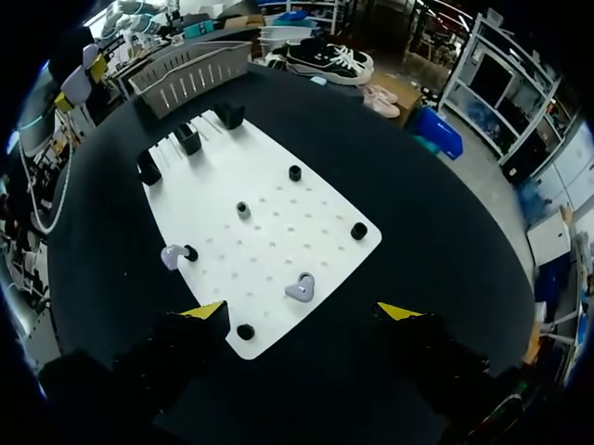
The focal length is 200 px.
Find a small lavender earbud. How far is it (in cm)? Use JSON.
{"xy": [299, 288], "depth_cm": 11.6}
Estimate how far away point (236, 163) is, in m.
0.193
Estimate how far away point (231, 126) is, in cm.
20.8
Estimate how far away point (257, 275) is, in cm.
15.0
